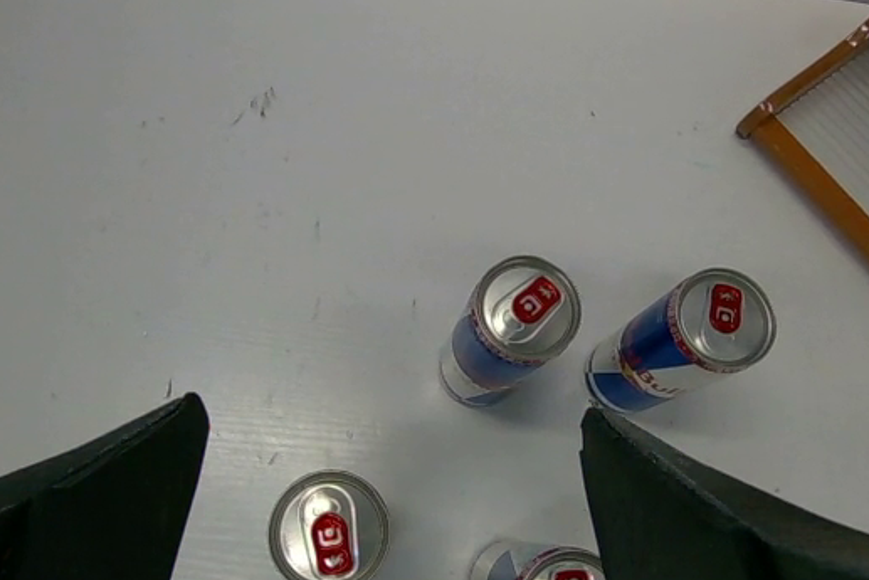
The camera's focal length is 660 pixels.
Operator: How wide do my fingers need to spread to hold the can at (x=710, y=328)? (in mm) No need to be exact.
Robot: 49
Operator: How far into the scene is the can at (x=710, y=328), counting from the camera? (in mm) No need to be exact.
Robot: 316
